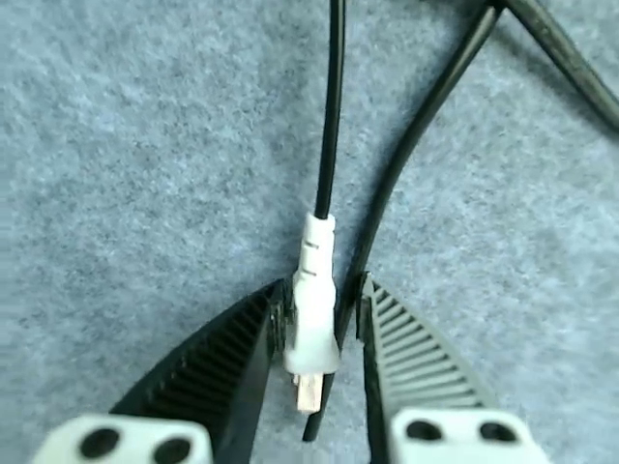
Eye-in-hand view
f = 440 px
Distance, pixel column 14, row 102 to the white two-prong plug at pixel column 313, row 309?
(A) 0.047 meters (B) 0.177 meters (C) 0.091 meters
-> (C)
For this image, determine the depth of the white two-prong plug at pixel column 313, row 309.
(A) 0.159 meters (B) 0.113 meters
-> (B)
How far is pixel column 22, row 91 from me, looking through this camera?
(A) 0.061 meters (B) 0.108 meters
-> (B)
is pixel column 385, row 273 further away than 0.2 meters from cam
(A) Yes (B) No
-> (B)
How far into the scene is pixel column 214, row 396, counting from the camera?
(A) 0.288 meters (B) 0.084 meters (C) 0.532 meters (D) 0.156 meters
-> (B)
